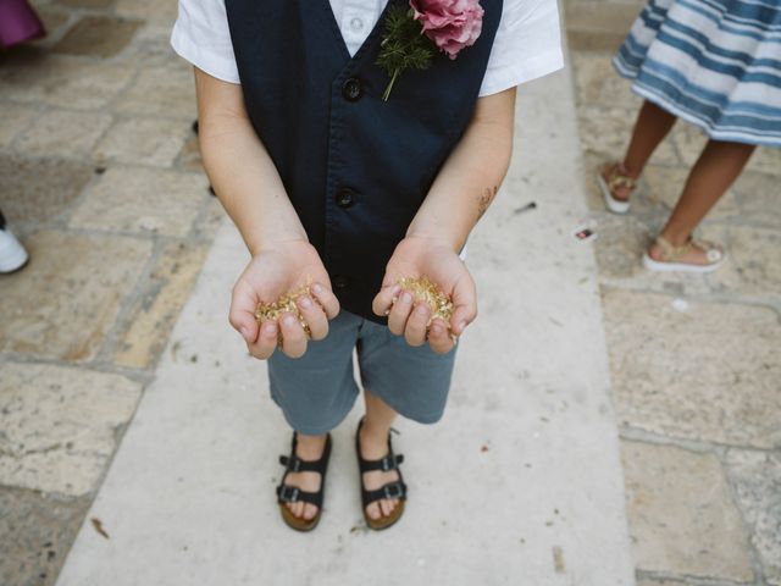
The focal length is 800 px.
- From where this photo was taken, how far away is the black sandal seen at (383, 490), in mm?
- 1248 millimeters or so.
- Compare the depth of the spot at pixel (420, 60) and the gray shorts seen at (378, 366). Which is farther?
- The more distant is the gray shorts seen at (378, 366).
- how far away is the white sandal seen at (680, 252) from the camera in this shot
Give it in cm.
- It's about 159.4 centimeters away.
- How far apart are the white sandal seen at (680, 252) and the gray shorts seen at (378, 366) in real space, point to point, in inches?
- Roughly 30.9 inches in a straight line.
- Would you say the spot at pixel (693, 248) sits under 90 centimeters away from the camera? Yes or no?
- no
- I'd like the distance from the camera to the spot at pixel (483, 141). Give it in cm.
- The camera is 92.0 centimeters from the spot at pixel (483, 141).
